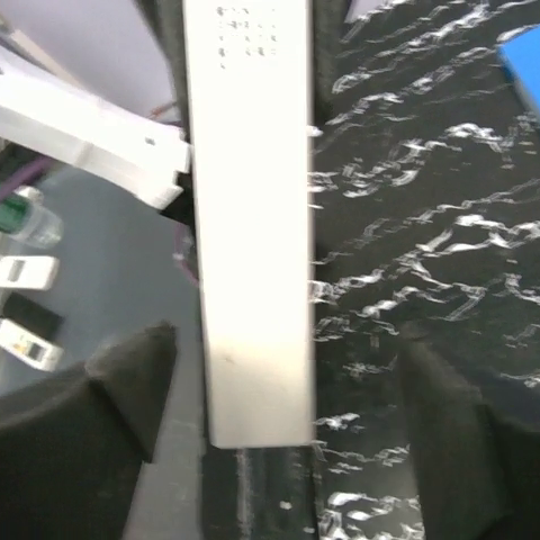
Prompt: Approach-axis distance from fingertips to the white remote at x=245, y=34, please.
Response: About 0.034 m

